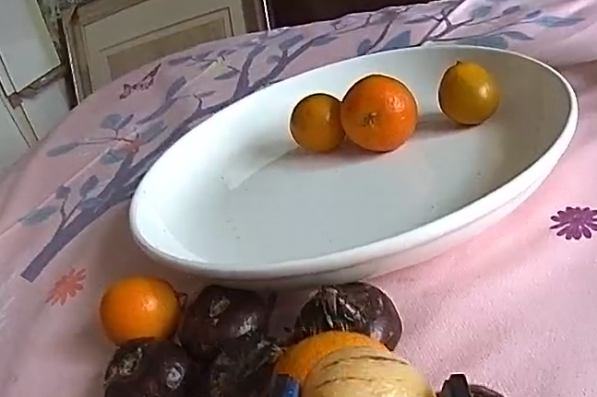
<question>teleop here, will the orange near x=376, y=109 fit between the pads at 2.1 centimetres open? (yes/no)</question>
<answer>No</answer>
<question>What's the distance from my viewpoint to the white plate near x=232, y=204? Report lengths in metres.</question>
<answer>Looks like 0.33 metres.</answer>
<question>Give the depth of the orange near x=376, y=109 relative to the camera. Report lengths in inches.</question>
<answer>I'd say 12 inches.</answer>
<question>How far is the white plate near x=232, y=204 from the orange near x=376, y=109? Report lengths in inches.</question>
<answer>Looks like 4 inches.</answer>
